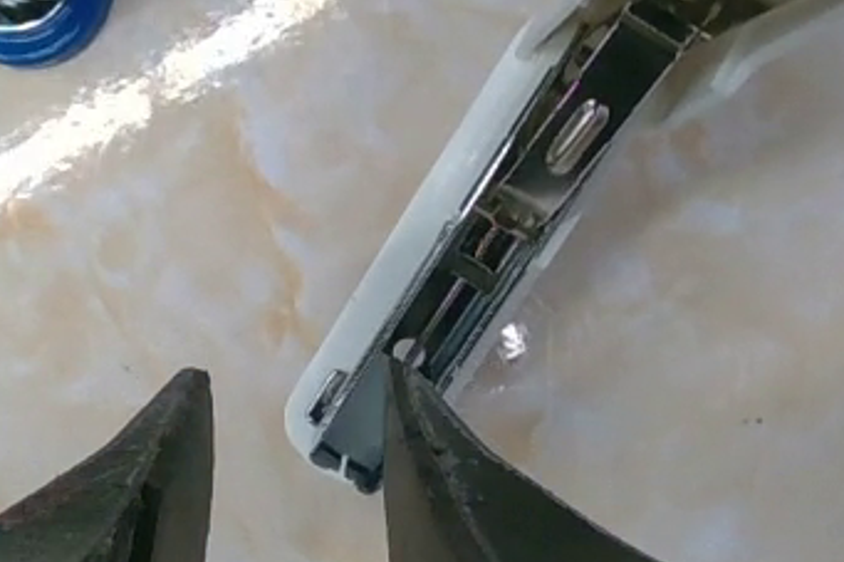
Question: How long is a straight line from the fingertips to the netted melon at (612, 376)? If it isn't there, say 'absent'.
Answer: absent

Question: Left or right: which way must the jaws travel to line up with the white stapler at (696, 25)? If it isn't there, say 'absent'.
Answer: Right.

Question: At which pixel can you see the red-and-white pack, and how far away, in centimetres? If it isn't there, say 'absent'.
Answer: absent

